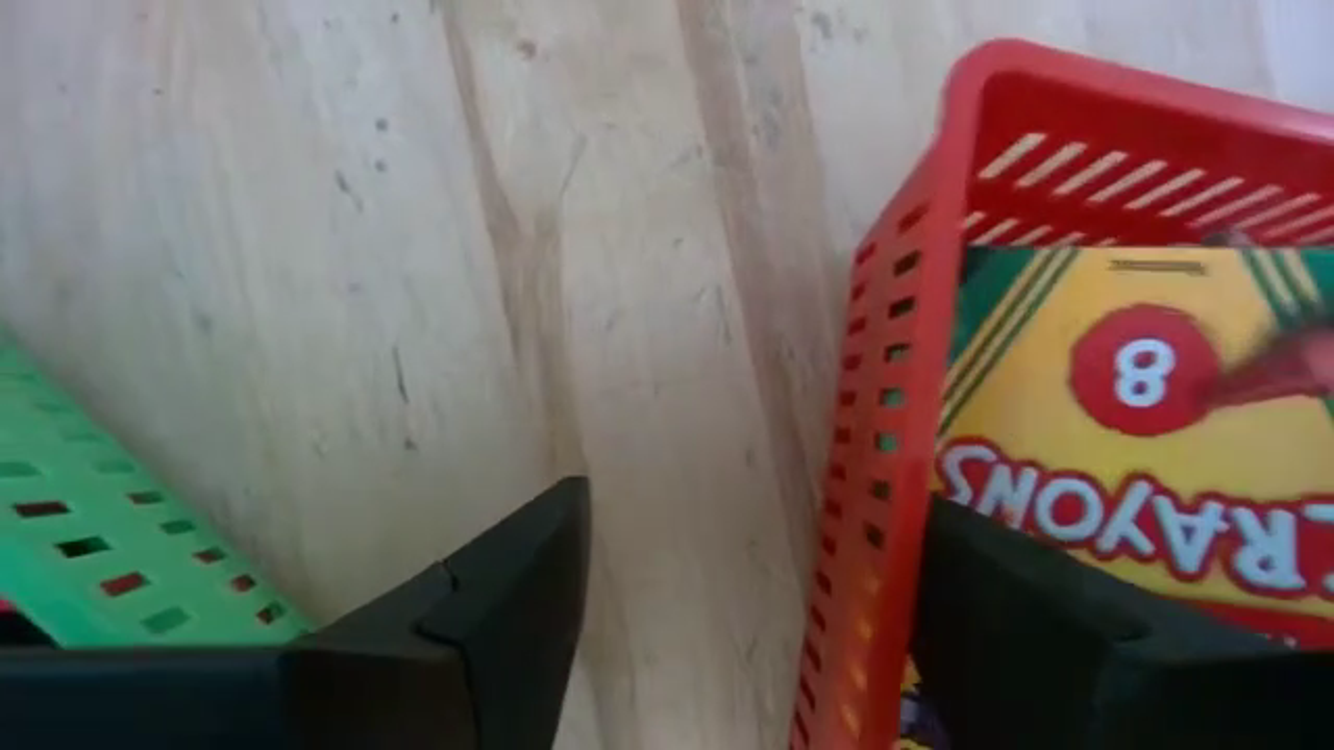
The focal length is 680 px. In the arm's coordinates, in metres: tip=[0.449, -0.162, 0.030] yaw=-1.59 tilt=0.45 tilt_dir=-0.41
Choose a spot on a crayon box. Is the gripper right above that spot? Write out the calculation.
Crayon box: pixel (1128, 459)
Spot straight below the gripper: (695, 483)
Error right in the image ≈ 0.050 m
Error up in the image ≈ 0.007 m
Image right, in the arm's axes = (cos(yaw), sin(yaw)) = (cos(-1.59), sin(-1.59)) = (-0.019, -1.000)
Image up, in the arm's axes = (-sin(yaw), cos(yaw)) = (1.000, -0.019)
Move = error right * image right + error up * image up = 0.050 * (-0.019, -1.000) + 0.007 * (1.000, -0.019) = (0.006, -0.050) m
Goal = tip + move = (0.449, -0.162) + (0.006, -0.050) = (0.455, -0.212) m
Distance to move = sqrt(0.006^2 + (-0.050)^2) = 0.050 m
Lined up (within 0.02 m)? 0.050 >= 0.02, so no
